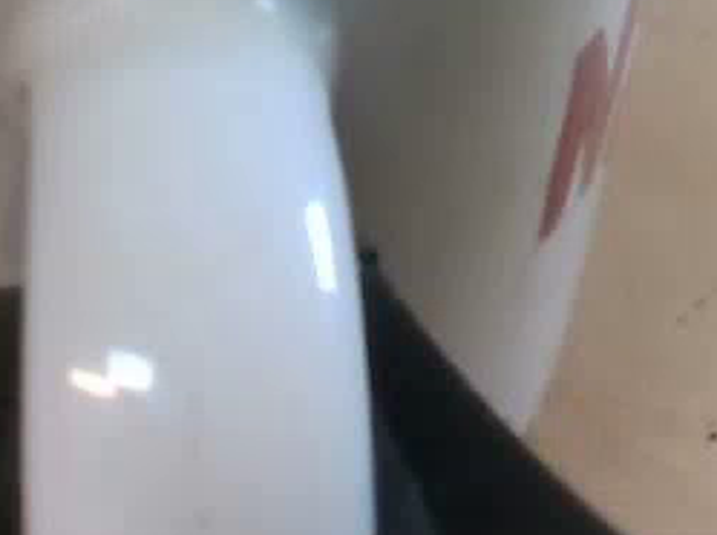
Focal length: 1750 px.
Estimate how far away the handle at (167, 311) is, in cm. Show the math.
Real size ≈ 1.7 cm
Edges: (23, 314), (357, 308)
Size in the image = √((357 - 23)² + (314 - 308)²) = 334 px
Depth = focal length · real size / size in the image = 1750 · 1.7 / 334 = 8.9 cm
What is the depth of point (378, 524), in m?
0.08
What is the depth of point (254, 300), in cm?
8.6
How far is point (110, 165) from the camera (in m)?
0.09
